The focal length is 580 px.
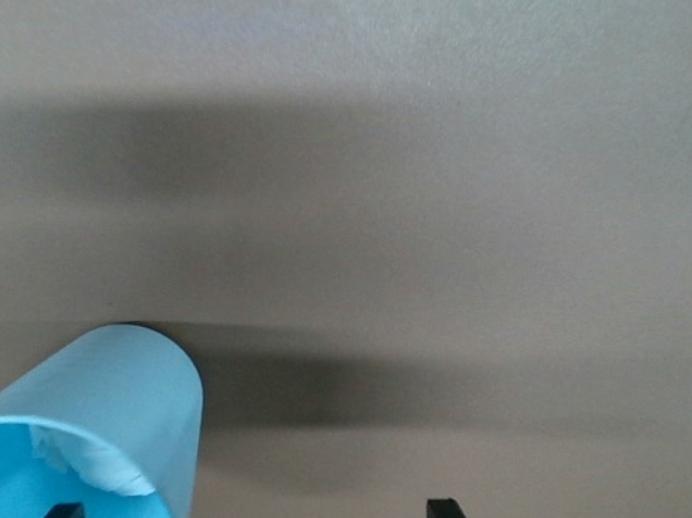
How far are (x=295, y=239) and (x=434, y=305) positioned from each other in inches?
2.25

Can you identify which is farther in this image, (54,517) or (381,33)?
(381,33)

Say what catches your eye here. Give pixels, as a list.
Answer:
- pale blue cup (70, 491)

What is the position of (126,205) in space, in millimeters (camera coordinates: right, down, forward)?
(-78, -19, 201)

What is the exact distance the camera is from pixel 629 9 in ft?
0.62

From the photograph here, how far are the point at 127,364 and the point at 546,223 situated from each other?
15.2 centimetres

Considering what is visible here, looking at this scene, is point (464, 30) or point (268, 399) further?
point (268, 399)

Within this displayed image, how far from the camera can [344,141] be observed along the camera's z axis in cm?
19.8

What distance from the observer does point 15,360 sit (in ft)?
0.71

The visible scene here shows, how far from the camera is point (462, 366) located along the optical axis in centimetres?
22.6

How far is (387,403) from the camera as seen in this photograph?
23.0 cm

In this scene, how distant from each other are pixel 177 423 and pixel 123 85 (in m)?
0.11

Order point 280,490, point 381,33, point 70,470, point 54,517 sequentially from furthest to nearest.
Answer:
1. point 280,490
2. point 70,470
3. point 381,33
4. point 54,517

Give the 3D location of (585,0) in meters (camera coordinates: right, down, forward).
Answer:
(0.073, -0.079, 0.189)

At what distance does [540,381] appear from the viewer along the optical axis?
0.23 metres

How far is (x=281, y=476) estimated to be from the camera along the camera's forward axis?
0.24 meters

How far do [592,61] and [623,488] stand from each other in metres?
0.17

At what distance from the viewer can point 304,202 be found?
204 millimetres
